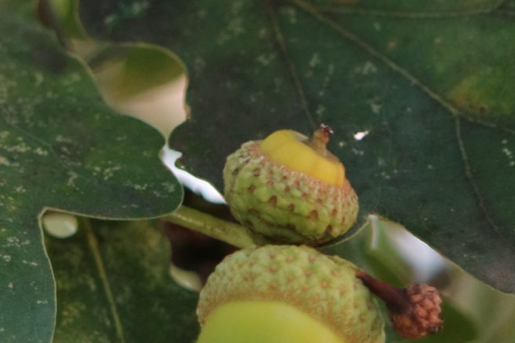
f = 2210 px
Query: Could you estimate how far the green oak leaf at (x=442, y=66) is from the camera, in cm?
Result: Depth: 25.0 cm.
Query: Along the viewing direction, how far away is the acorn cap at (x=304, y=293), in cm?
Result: Around 22.4 cm.
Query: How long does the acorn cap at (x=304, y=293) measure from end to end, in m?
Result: It comes to about 0.018 m.
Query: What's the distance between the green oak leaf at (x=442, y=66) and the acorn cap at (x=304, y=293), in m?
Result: About 0.039 m, straight-line.
